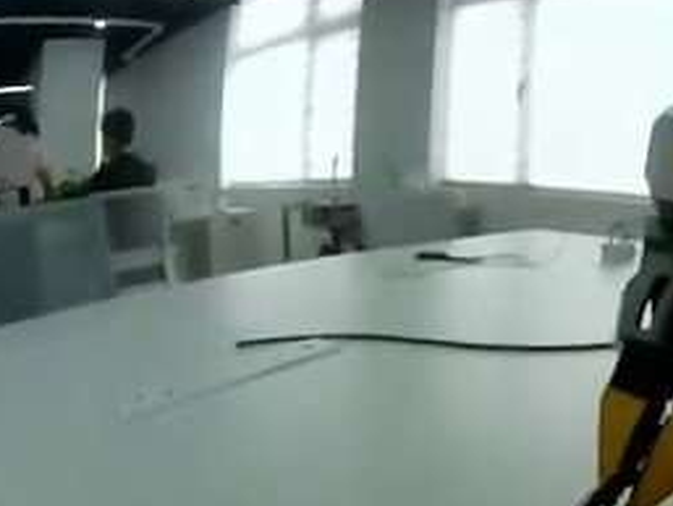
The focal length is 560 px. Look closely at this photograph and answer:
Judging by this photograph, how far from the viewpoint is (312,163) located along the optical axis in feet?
13.248

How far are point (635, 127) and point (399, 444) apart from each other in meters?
2.426

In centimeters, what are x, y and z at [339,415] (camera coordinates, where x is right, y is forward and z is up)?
(-0.1, 49.3, -14.5)

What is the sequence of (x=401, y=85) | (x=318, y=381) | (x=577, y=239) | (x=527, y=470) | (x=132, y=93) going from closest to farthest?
(x=527, y=470)
(x=318, y=381)
(x=577, y=239)
(x=401, y=85)
(x=132, y=93)

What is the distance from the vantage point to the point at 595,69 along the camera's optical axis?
2.443 meters

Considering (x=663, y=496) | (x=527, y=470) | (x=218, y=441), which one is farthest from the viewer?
(x=218, y=441)

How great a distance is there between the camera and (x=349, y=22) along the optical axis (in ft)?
12.201

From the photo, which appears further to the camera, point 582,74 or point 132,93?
point 132,93

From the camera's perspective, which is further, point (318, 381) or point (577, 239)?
point (577, 239)

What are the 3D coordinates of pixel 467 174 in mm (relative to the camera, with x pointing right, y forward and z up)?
(721, 3075, 451)

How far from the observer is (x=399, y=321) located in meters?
0.806

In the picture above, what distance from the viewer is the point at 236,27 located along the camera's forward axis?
4.837 m

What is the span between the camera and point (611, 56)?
7.780ft

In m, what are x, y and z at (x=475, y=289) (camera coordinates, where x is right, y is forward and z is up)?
(0.262, 1.024, -0.069)

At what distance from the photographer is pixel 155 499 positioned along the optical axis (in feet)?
1.195

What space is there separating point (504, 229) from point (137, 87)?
17.276ft

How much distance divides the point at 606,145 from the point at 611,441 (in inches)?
102.36

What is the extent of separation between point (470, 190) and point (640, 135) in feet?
3.313

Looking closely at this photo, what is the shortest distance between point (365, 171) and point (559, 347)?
3.007m

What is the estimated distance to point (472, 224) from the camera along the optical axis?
3.023 meters

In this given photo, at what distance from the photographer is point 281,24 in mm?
4323

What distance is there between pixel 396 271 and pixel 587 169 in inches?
68.10
